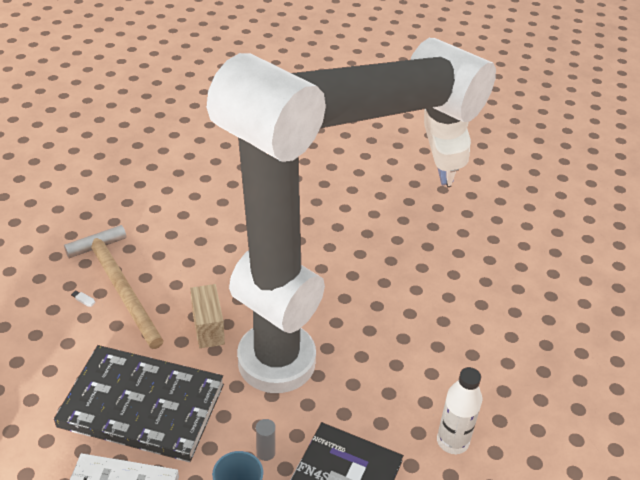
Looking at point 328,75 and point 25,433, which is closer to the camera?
point 328,75

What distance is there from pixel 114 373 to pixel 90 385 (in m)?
0.041

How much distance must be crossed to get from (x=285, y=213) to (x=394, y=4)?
1.361 m

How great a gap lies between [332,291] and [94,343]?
41.8cm

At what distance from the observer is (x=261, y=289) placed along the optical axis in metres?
1.185

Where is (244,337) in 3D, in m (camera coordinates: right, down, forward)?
(-0.123, 0.159, 1.345)

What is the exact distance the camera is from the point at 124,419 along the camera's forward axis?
123.6cm

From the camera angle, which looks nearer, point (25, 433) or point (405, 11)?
point (25, 433)

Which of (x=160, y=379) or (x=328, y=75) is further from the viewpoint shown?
(x=160, y=379)

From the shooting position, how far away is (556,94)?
1970 mm

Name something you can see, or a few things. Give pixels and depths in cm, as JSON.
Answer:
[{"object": "block", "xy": [207, 316], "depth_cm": 134.2}, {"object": "hammer", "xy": [117, 278], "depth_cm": 144.2}]

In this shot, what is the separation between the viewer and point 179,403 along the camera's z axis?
4.135ft

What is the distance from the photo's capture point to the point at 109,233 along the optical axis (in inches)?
60.00

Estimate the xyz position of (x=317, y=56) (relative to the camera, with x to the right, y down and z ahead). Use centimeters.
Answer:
(-0.6, -45.6, 205.2)

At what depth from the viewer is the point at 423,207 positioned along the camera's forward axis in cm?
165.1

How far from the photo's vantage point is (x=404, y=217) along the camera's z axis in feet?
5.339

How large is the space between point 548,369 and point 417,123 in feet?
2.314

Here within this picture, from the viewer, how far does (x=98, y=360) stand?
131.4 centimetres
